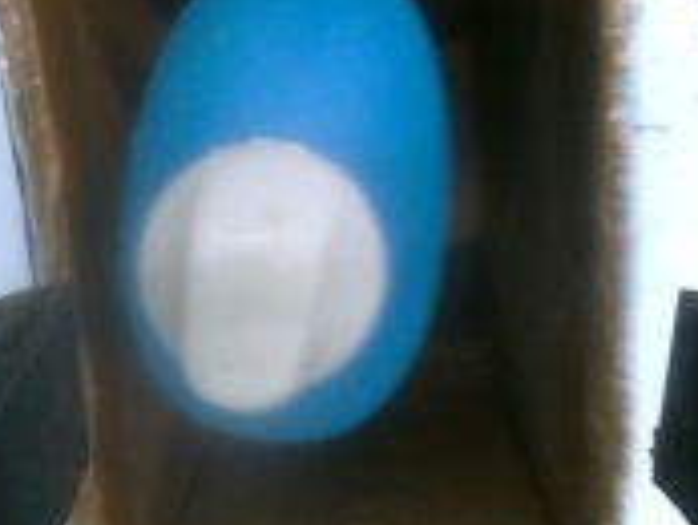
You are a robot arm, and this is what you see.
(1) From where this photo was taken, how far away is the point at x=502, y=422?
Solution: The depth is 232 mm.
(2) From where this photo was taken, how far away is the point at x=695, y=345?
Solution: The depth is 97 mm.
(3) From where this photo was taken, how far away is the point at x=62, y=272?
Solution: The depth is 148 mm.
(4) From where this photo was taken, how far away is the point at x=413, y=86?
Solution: The depth is 139 mm.
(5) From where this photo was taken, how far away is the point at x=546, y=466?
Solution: The depth is 187 mm.
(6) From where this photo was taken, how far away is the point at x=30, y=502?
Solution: The depth is 82 mm.
